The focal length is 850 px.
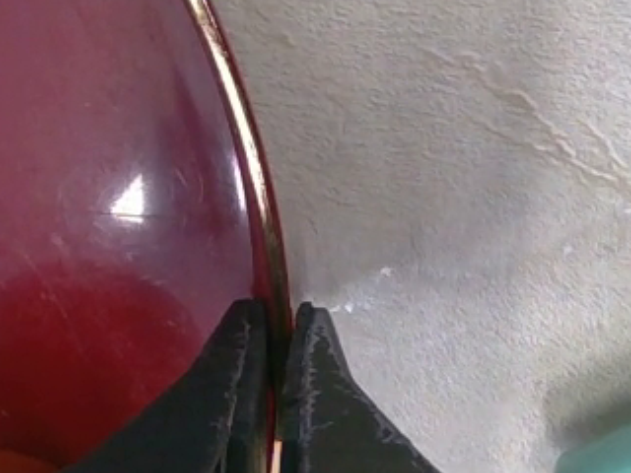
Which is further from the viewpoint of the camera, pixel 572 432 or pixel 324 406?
pixel 572 432

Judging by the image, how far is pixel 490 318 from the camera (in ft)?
0.51

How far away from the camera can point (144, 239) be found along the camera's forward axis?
14.5 centimetres

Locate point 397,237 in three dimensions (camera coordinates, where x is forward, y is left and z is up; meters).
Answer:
(0.149, -0.014, 0.000)

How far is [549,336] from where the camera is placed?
156mm

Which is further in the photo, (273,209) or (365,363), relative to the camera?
(365,363)

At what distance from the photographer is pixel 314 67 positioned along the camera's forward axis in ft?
0.45

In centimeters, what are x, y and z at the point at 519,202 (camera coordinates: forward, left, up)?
(14.4, -3.5, 0.6)

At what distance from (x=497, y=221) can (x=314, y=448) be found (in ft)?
0.23

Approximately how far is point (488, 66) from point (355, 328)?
0.06 m

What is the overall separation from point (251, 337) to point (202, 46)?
0.04m

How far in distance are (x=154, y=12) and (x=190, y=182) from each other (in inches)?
1.10

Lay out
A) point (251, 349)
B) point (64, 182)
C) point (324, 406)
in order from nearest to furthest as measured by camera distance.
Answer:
point (324, 406) < point (251, 349) < point (64, 182)

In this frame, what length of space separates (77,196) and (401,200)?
0.180ft

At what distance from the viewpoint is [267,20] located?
0.435 ft

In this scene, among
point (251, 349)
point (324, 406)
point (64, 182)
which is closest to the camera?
point (324, 406)

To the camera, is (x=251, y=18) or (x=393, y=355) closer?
(x=251, y=18)

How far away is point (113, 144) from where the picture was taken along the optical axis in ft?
0.46

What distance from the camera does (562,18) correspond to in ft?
0.42

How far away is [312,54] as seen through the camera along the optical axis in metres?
0.13

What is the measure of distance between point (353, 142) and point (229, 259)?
29mm

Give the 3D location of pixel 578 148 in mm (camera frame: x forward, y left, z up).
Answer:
(138, -43, 14)

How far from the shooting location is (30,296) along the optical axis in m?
0.15
